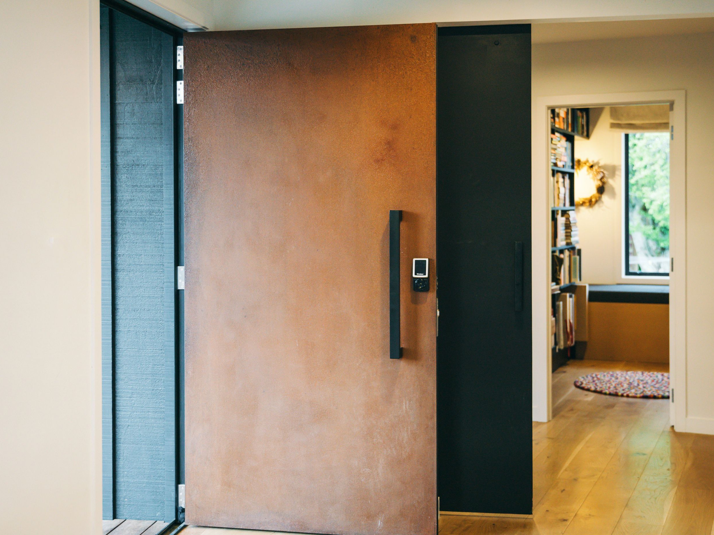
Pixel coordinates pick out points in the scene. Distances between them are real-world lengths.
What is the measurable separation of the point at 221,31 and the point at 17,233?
1372mm

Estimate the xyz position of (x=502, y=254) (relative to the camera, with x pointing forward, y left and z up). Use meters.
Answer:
(2.89, -0.63, 0.06)

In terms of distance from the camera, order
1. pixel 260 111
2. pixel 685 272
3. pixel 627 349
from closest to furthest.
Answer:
pixel 260 111 < pixel 685 272 < pixel 627 349

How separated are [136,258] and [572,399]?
3646mm

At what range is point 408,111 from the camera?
2686mm

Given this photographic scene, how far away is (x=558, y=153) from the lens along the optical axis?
5.73m

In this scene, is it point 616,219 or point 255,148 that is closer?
point 255,148

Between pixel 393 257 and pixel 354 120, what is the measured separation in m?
0.58

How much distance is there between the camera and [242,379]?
2852 mm

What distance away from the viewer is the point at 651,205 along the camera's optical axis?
777 cm

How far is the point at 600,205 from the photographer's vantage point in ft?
25.4

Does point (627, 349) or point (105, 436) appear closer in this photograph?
point (105, 436)

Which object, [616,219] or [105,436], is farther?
[616,219]

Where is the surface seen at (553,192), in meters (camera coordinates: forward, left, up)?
(5.47, -1.60, 0.61)

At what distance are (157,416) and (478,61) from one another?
6.80 ft

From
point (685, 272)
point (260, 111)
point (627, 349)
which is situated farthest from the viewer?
point (627, 349)

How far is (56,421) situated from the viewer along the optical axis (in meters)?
2.02

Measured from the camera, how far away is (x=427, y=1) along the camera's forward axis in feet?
9.26

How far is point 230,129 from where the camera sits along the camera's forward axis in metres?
2.82

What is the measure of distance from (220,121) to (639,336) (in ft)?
17.3

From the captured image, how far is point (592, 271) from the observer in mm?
7734

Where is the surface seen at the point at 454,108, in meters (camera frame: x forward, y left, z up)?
(2.89, -0.42, 0.68)

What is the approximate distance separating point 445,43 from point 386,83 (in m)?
0.38
